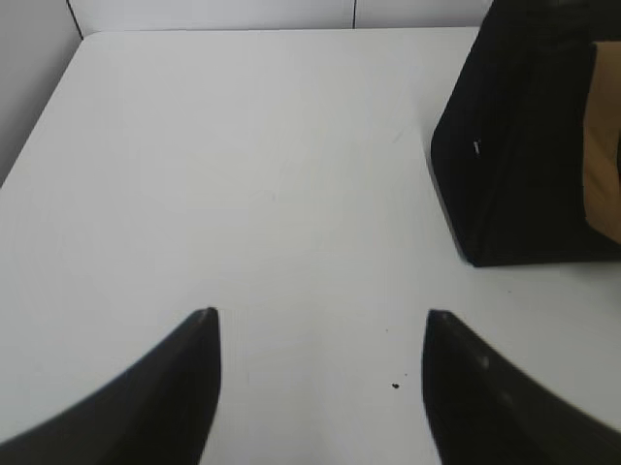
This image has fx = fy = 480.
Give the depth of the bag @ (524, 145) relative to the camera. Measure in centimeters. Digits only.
32.3
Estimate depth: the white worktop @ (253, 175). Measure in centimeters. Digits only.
46.3
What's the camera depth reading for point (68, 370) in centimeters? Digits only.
32.8
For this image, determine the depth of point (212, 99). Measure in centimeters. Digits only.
54.6
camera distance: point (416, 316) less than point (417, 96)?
yes
